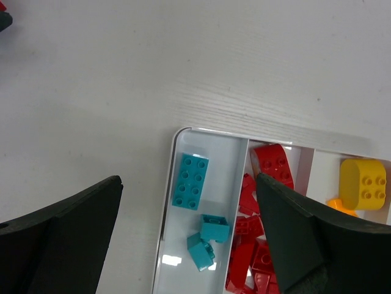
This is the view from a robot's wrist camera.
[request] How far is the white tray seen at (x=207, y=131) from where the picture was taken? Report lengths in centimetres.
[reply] 28.2
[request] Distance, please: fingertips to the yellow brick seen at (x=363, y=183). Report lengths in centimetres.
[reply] 23.6
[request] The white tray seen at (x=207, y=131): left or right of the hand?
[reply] right
